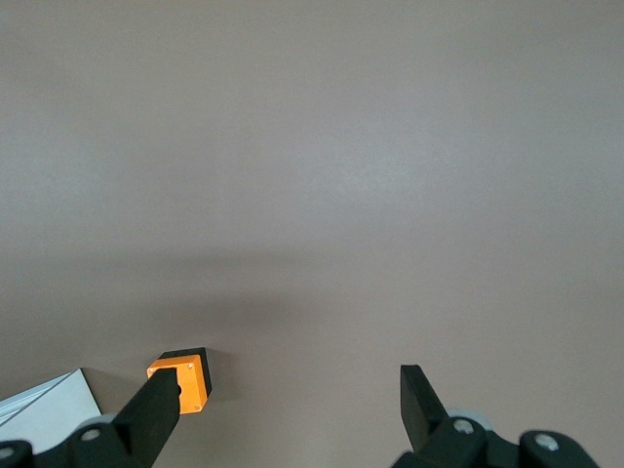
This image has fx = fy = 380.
Along the viewing direction, how far away is pixel (420, 188)? Spell it out.
sixty centimetres
Where along the depth axis is pixel (577, 121), counting from the camera? Spell it out.
fifty-nine centimetres
What is the distance between pixel (401, 69) and pixel (609, 38), measured point to point? Spell it out.
thirty-two centimetres
I want to know how far pixel (99, 117) is from the camera. Spell it out.
fifty-nine centimetres
